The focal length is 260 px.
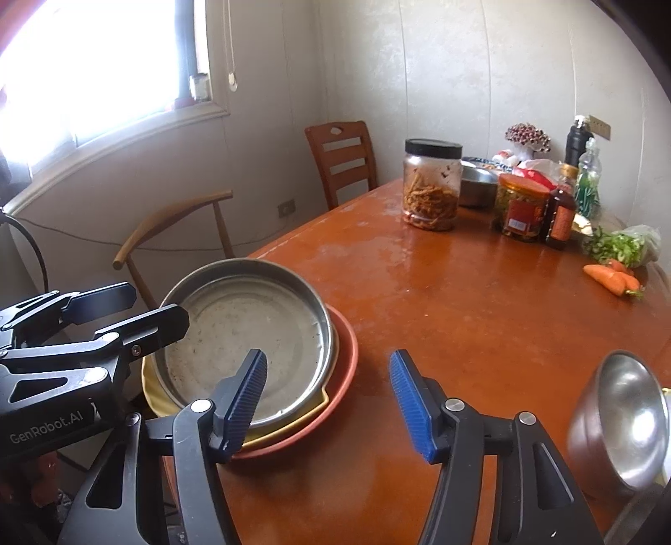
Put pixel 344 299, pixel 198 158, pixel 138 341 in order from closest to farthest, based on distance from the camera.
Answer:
1. pixel 138 341
2. pixel 344 299
3. pixel 198 158

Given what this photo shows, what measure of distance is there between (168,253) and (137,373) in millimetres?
508

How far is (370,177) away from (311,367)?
1253mm

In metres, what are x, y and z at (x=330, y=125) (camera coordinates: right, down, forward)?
(-0.004, -0.724, 1.003)

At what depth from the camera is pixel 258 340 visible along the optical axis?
0.193 metres

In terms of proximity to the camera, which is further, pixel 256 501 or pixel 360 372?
pixel 360 372

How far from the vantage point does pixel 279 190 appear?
1.183m

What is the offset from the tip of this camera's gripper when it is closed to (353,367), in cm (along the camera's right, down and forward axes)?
(1.4, 1.8, 3.8)

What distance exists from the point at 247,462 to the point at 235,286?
0.471 feet

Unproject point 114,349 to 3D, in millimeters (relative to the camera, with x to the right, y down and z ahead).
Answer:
(-86, 25, 73)

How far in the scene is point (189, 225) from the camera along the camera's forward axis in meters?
0.847

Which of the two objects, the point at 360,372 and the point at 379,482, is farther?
the point at 360,372

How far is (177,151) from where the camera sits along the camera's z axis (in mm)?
706

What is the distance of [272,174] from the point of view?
3.650 feet

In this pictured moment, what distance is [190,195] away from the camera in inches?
32.54

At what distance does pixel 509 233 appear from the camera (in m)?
0.356

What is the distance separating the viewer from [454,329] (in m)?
0.222

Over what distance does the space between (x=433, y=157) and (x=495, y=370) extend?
29.1 centimetres

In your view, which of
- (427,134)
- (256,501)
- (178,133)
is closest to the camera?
(256,501)

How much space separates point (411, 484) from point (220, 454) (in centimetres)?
12.7

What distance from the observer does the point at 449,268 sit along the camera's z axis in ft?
0.980

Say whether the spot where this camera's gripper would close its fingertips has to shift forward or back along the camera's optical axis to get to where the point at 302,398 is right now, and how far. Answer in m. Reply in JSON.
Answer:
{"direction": "forward", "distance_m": 0.024}

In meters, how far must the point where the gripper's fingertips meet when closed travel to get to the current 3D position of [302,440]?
0.075

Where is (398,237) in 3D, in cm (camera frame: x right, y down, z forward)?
(9.9, -7.3, 37.0)

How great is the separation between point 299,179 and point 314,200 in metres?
0.183

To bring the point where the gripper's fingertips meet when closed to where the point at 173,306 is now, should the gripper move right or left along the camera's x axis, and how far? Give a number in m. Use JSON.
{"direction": "left", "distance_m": 0.080}

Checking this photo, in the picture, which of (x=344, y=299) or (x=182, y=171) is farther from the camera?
(x=182, y=171)
